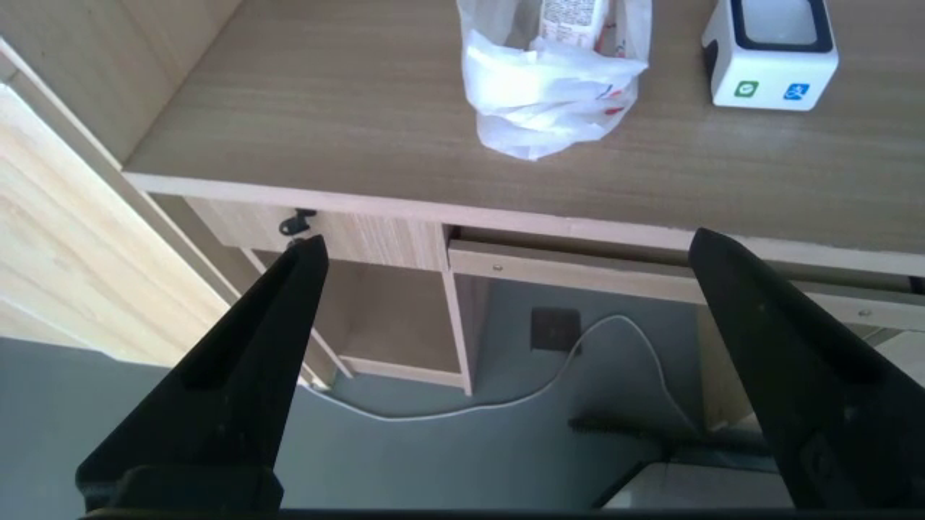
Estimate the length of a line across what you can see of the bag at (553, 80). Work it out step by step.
Real size: about 14.6 cm
Edges: (464, 80), (636, 80)
Size in pixels = 636 - 464 = 172 px
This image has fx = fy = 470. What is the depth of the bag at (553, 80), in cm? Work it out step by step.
Depth = focal length * real size / size in pixels = 470 * 14.6 / 172 = 39.9 cm
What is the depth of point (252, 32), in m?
0.554
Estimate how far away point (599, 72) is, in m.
0.377
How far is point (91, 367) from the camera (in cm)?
110.1
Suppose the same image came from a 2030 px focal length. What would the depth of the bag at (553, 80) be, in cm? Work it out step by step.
Depth = focal length * real size / size in pixels = 2030 * 14.6 / 172 = 172.3 cm
